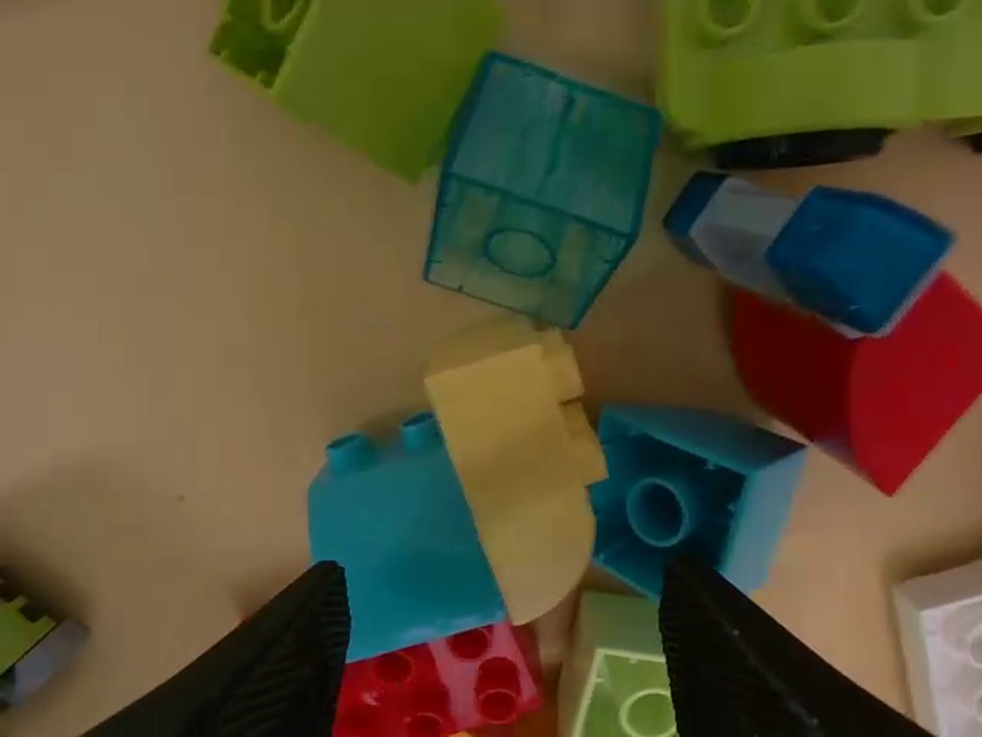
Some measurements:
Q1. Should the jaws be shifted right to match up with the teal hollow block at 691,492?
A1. yes

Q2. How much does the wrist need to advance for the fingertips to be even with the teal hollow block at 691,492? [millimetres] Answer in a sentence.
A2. Along the gripper's pointing direction, the teal hollow block at 691,492 lies ahead of the fingertips by 23 mm.

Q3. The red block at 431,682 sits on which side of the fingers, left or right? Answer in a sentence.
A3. To bring the tool in line with the red block at 431,682, nudge it left.

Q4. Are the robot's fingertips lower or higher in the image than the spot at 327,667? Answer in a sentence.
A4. The robot's fingertips are higher in the image.

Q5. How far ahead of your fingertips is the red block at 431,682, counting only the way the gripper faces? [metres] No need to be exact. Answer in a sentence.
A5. Along the gripper's pointing direction, the red block at 431,682 lies ahead of the fingertips by 0.01 m.

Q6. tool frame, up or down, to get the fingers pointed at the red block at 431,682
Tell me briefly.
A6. Move the gripper down.

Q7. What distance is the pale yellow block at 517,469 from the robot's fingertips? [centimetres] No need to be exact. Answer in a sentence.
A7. Distance from the claw tips to the pale yellow block at 517,469 is estimated at 2 cm.

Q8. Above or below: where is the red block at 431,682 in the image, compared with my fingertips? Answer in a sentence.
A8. In the image, the red block at 431,682 is below the fingertips.

